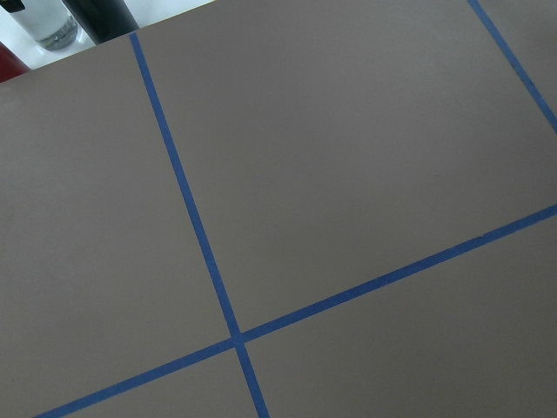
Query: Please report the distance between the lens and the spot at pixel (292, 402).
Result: about 38.4 cm
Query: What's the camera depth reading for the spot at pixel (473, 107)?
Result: about 45.0 cm
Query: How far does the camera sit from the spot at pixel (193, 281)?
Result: about 42.0 cm
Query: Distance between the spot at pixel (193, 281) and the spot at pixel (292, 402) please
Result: about 15.3 cm
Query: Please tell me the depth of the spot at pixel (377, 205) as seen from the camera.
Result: about 42.8 cm
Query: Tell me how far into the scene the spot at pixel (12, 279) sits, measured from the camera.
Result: about 43.4 cm
